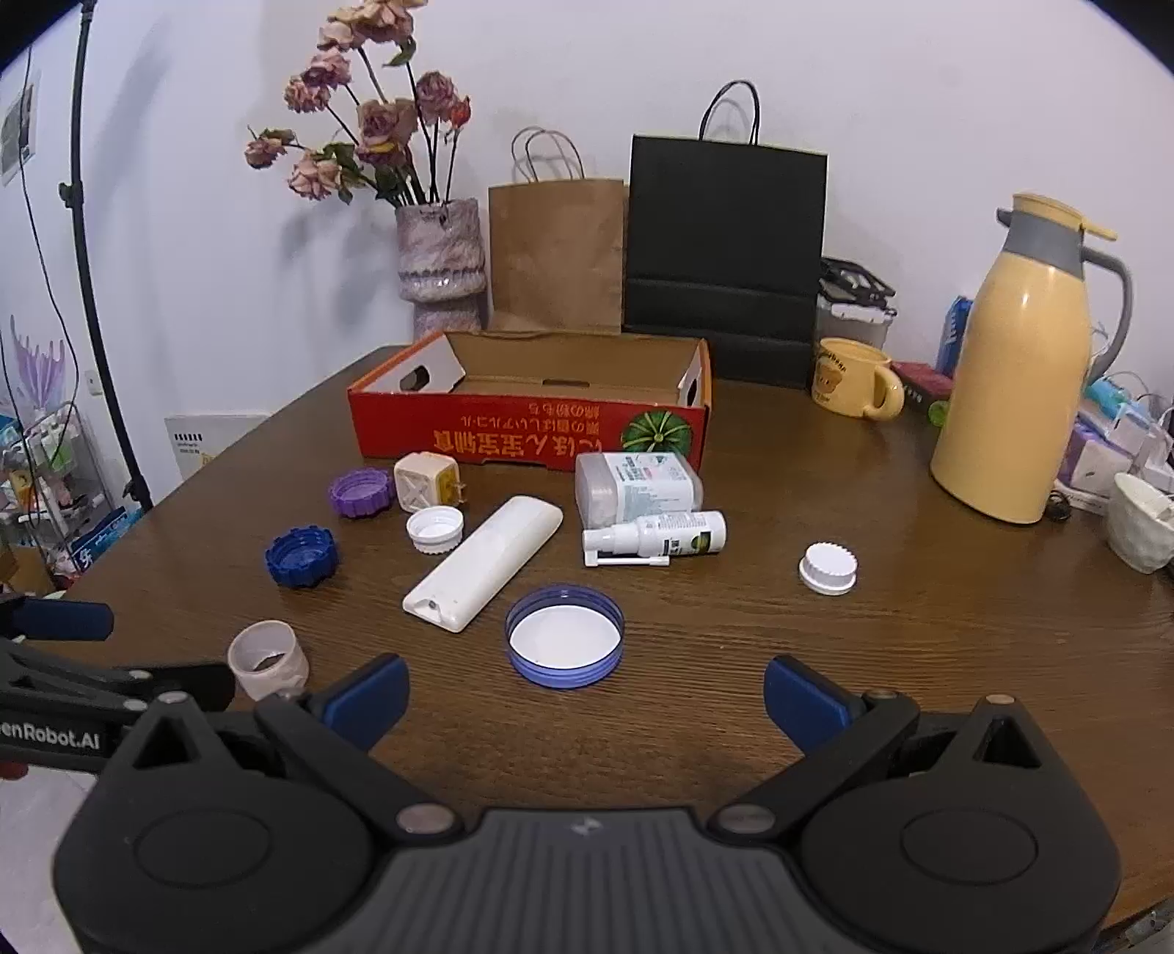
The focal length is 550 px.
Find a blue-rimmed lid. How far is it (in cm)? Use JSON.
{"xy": [564, 634], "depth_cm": 30.8}
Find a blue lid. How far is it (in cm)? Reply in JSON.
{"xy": [303, 555], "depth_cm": 36.2}
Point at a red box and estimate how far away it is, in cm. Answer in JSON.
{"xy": [434, 398], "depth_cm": 45.4}
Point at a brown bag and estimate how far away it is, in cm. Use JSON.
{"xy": [556, 236], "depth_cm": 69.1}
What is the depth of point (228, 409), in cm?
104.9
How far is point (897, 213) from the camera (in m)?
0.61
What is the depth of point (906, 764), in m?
0.08
